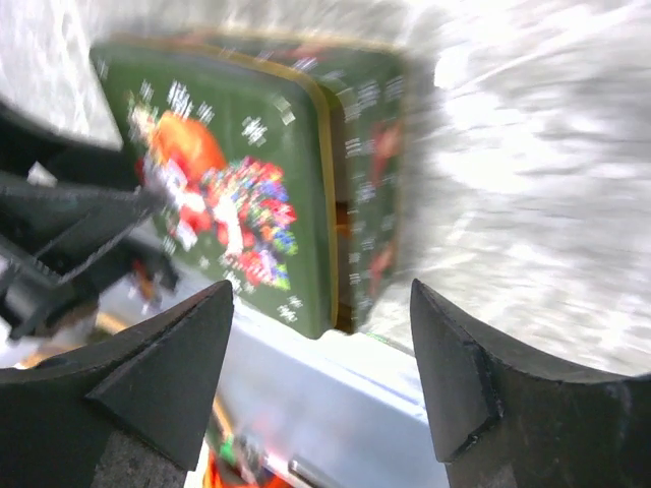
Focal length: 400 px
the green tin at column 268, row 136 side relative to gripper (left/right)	Left.
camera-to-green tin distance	18 cm.
